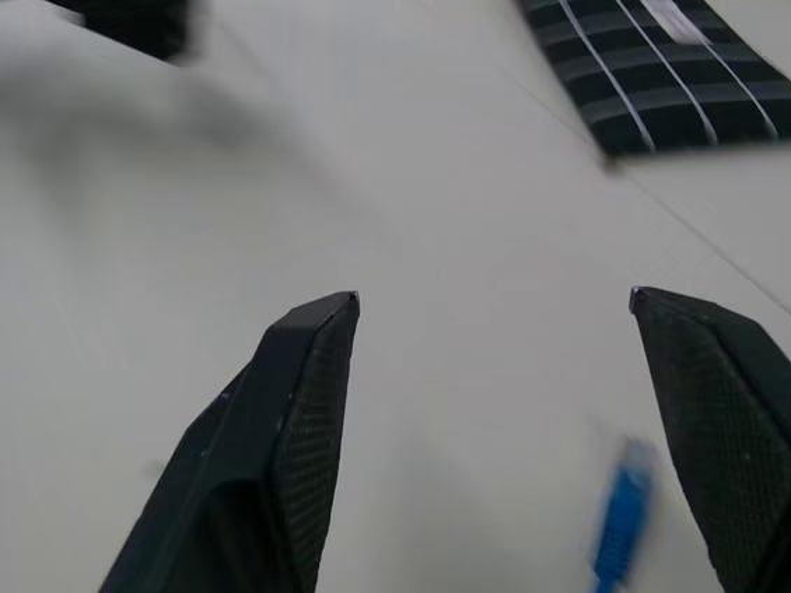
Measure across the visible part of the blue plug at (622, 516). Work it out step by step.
Physical size ≈ 1.2 cm
Endpoints: (605, 512), (644, 522)
Size in pixels = √((644 - 605)² + (522 - 512)²) = 40 px
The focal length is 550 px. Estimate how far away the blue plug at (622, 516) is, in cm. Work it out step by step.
Depth = focal length × physical size / size in pixels = 550 × 1.2 / 40 = 16.5 cm
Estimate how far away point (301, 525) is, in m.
0.066
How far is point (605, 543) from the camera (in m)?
0.157
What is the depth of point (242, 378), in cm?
6.9
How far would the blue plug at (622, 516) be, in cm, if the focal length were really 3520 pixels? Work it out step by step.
Depth = focal length × physical size / size in pixels = 3520 × 1.2 / 40 = 105.6 cm
